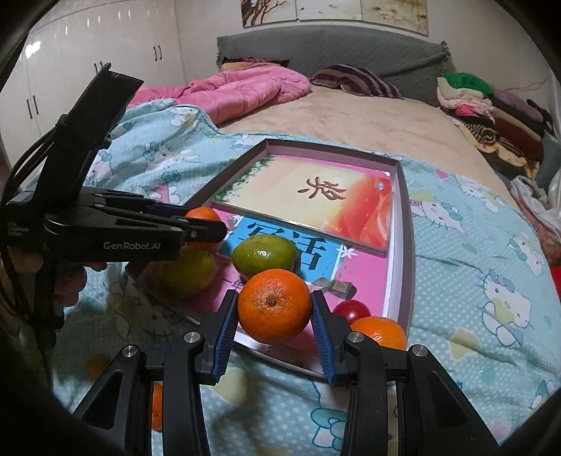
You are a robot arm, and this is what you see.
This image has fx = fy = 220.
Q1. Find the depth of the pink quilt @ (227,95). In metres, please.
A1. The camera is 0.54 m from the pink quilt @ (227,95).

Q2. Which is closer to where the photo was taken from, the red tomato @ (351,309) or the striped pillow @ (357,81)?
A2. The nearer one is the red tomato.

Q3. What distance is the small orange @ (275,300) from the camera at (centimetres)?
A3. 10 cm.

